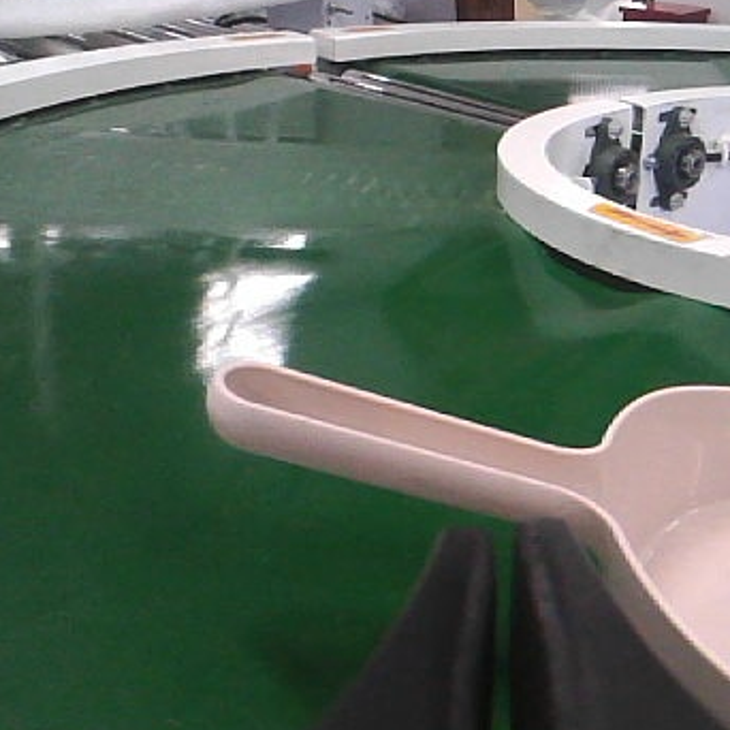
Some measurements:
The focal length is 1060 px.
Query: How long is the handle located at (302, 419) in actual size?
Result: About 11.8 cm, I think.
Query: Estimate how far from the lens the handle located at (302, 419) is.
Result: 31.2 cm.
